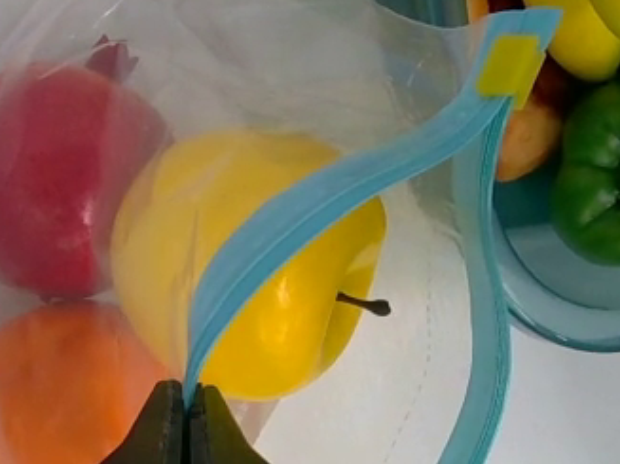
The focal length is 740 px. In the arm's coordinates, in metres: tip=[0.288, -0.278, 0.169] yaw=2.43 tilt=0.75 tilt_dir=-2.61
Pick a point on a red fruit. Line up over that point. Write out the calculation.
Red fruit: pixel (54, 139)
Where the gripper would land: (122, 331)
Gap right in the image: about -0.018 m
Gap up in the image: about 0.056 m
Image right, in the arm's axes = (cos(yaw), sin(yaw)) = (cos(2.43), sin(2.43)) = (-0.757, 0.653)
Image up, in the arm's axes = (-sin(yaw), cos(yaw)) = (-0.653, -0.757)
Move = gap right * image right + gap up * image up = -0.018 * (-0.757, 0.653) + 0.056 * (-0.653, -0.757) = (-0.023, -0.054) m
Goal = tip + move = (0.288, -0.278) + (-0.023, -0.054) = (0.265, -0.332) m
Distance to move = sqrt((-0.023)^2 + (-0.054)^2) = 0.059 m
Lined up before the move (within 0.02 m)? 0.059 >= 0.02, so no
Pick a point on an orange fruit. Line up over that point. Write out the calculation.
Orange fruit: pixel (57, 385)
Where the gripper would land: (122, 331)
Gap right in the image: about -0.019 m
Gap up in the image: about -0.016 m
Image right, in the arm's axes = (cos(yaw), sin(yaw)) = (cos(2.43), sin(2.43)) = (-0.757, 0.653)
Image up, in the arm's axes = (-sin(yaw), cos(yaw)) = (-0.653, -0.757)
Move = gap right * image right + gap up * image up = -0.019 * (-0.757, 0.653) + (-0.016) * (-0.653, -0.757) = (0.025, 0.000) m
Goal = tip + move = (0.288, -0.278) + (0.025, 0.000) = (0.313, -0.278) m
Distance to move = sqrt(0.025^2 + 0.000^2) = 0.025 m
Lined up before the move (within 0.02 m)? 0.025 >= 0.02, so no
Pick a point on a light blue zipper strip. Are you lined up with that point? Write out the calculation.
Light blue zipper strip: pixel (298, 214)
Where the gripper would land: (122, 331)
Gap right in the image: about 0.015 m
Gap up in the image: about 0.039 m
Image right, in the arm's axes = (cos(yaw), sin(yaw)) = (cos(2.43), sin(2.43)) = (-0.757, 0.653)
Image up, in the arm's axes = (-sin(yaw), cos(yaw)) = (-0.653, -0.757)
Move = gap right * image right + gap up * image up = 0.015 * (-0.757, 0.653) + 0.039 * (-0.653, -0.757) = (-0.037, -0.020) m
Goal = tip + move = (0.288, -0.278) + (-0.037, -0.020) = (0.251, -0.298) m
Distance to move = sqrt((-0.037)^2 + (-0.020)^2) = 0.042 m
Lined up (within 0.02 m)? 0.042 >= 0.02, so no
